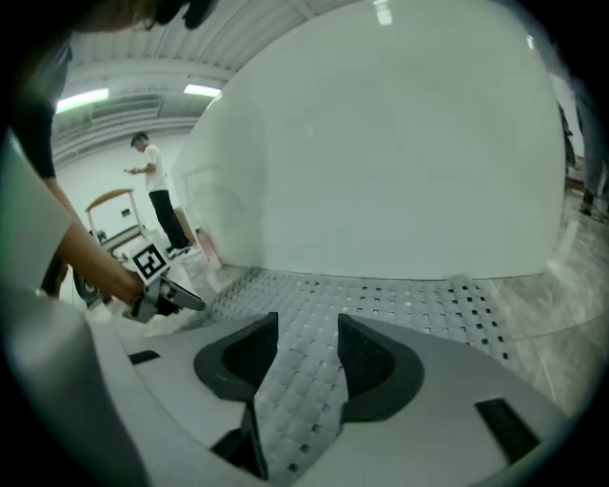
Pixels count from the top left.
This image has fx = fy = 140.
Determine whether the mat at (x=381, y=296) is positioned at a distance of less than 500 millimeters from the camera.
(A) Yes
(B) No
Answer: (A)
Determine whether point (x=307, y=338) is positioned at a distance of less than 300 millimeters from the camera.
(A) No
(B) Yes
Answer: (B)
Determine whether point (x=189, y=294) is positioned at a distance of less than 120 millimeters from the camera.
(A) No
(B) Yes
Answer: (A)
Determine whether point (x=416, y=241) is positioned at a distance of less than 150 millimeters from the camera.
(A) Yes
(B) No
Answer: (B)
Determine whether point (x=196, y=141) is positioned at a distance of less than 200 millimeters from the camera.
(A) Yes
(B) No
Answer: (B)
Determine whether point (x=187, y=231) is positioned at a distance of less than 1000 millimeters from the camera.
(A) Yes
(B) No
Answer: (B)
